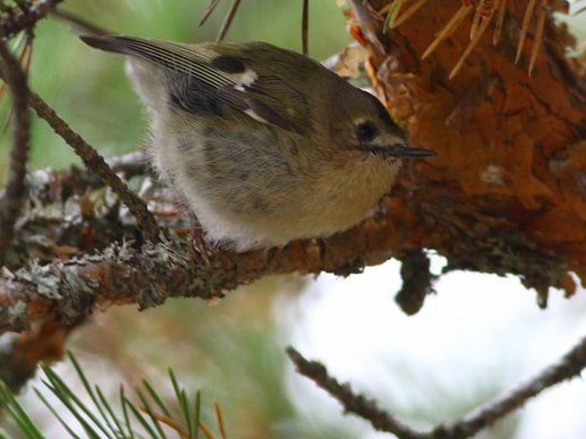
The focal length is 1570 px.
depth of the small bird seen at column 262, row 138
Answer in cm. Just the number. 36
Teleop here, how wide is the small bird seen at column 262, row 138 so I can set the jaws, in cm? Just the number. 5
